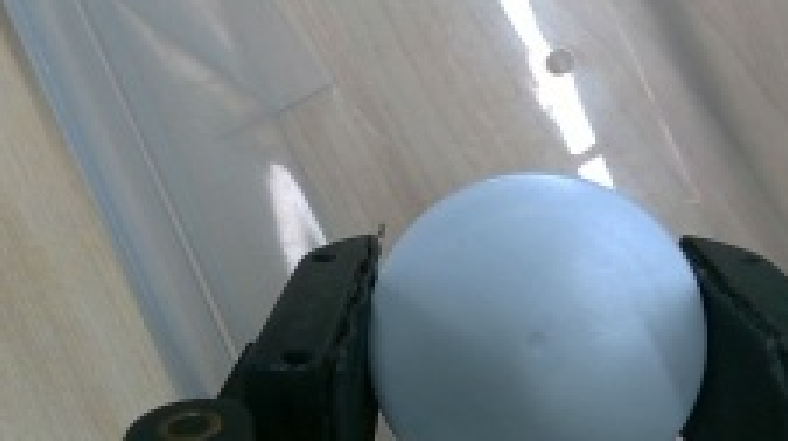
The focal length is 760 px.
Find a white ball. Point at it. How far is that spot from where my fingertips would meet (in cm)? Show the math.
Where the fingertips would meet: at (521, 292), depth ≈ 11.2 cm
White ball: at (537, 323), depth ≈ 8.5 cm
Forward = object depth − fingertip depth = 8.5 − 11.2 = -2.7 cm
Right of the fingertips ≈ 0.0 cm
Down from the fingertips ≈ 0.2 cm
Straight-line distance = √(forward² + right² + down²) = √((-2.7)² + 0.0² + 0.2²) = 2.7 cm
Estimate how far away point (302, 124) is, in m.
0.187
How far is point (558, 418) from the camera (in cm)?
8.4
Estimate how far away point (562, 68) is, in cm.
18.7
